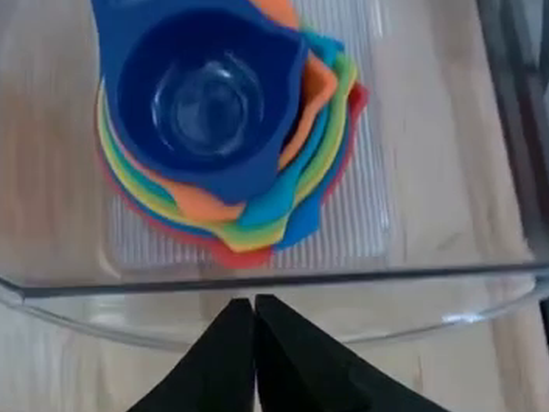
Distance of the measuring cups near <216, 131> from the lens?
around 150 mm
Distance of the spot at pixel <114, 111> from the lens?
around 143 mm
Distance of the spot at pixel <39, 178> from the lens?
around 212 mm
Distance of the spot at pixel <349, 342> from the lens?
around 217 mm
Distance of the spot at pixel <377, 28> from the lens?
around 254 mm
Distance of the spot at pixel <84, 257> from the lens?
around 208 mm
